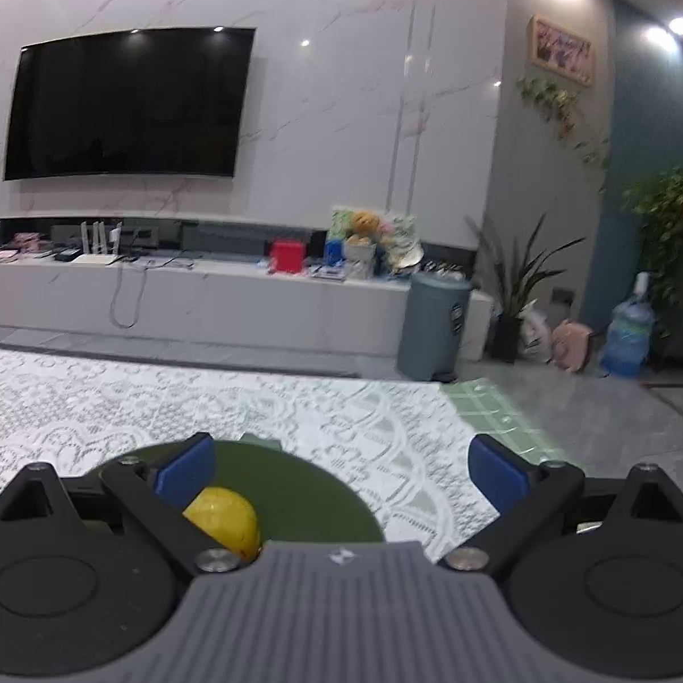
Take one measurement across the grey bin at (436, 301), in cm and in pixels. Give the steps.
Real size ~ 23.5 cm
Edge pixels: (404, 323), (462, 334)
Apparent size = sqrt((462 - 404)**2 + (334 - 323)**2) = 59 px
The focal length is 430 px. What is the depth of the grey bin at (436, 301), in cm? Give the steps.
Depth = focal length * real size / apparent size = 430 * 23.5 / 59 = 171.3 cm
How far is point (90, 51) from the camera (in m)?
1.36
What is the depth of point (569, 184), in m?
1.97
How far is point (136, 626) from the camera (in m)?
0.04
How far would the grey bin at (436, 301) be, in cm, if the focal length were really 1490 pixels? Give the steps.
Depth = focal length * real size / apparent size = 1490 * 23.5 / 59 = 593.5 cm
